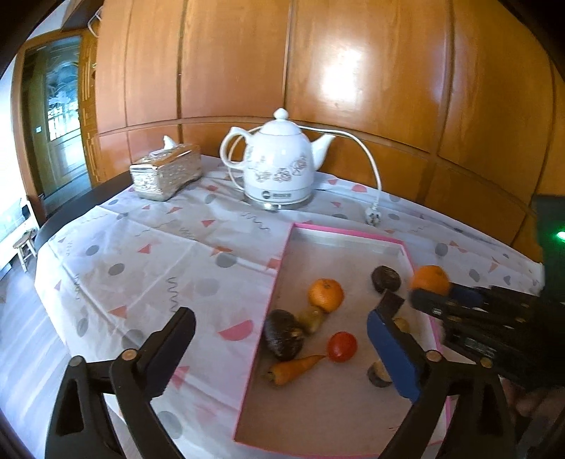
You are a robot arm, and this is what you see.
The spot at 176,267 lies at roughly 28.4 centimeters from the camera.
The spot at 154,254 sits 30.3 centimeters from the camera.
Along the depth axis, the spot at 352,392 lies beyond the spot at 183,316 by 6.6 centimeters.
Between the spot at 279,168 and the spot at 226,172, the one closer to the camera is the spot at 279,168.
